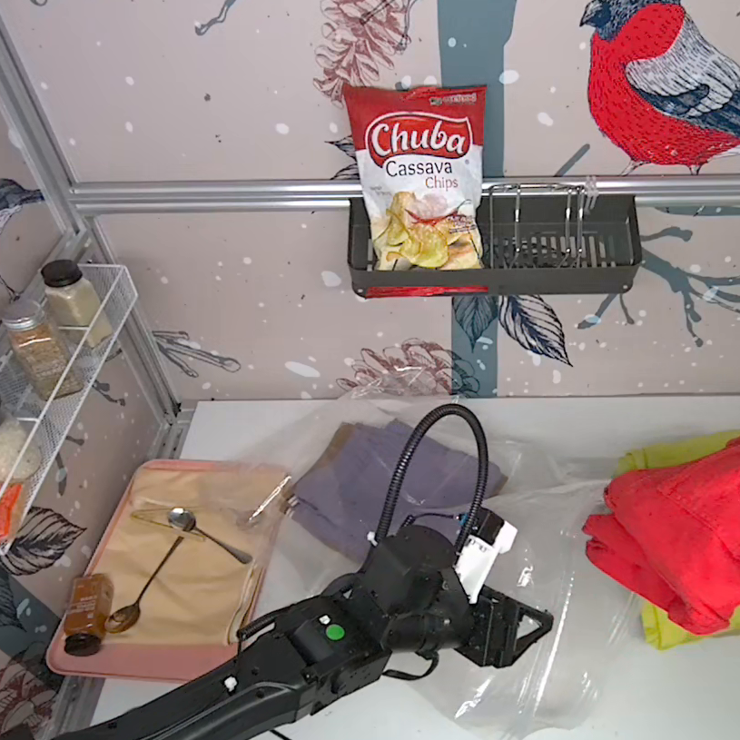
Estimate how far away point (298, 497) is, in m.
1.01
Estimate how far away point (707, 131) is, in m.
0.92
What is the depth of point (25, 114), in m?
0.84
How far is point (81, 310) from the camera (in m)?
0.83
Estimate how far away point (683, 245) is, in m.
1.07
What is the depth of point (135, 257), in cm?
105.6
